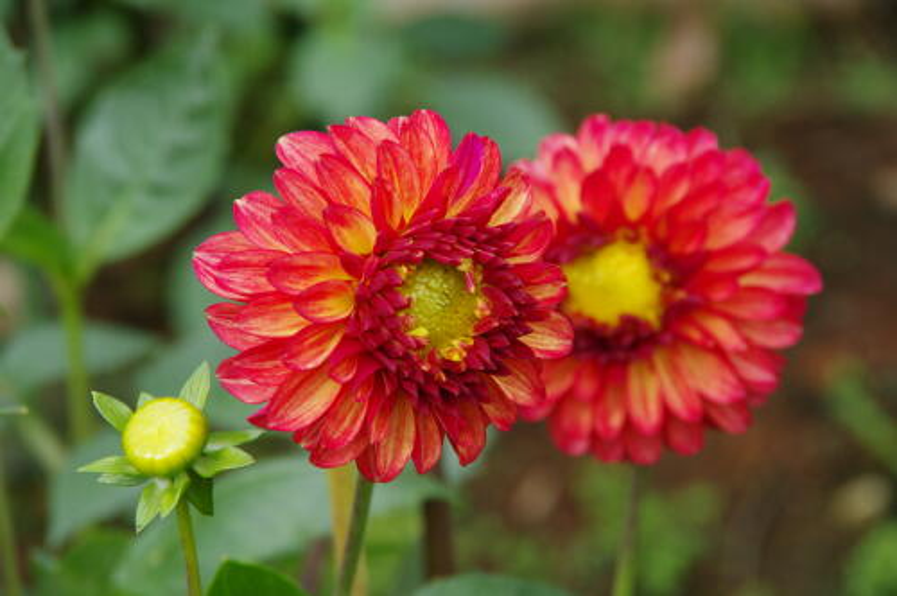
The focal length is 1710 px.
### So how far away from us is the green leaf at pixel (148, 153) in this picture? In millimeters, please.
~558 mm

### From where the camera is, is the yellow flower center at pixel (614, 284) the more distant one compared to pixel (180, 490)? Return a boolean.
true

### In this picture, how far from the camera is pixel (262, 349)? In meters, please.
~0.373 m

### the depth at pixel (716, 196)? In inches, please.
~17.0 in

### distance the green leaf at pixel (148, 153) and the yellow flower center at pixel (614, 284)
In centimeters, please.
~18.3 cm

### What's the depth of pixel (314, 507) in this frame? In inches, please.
~19.0 in

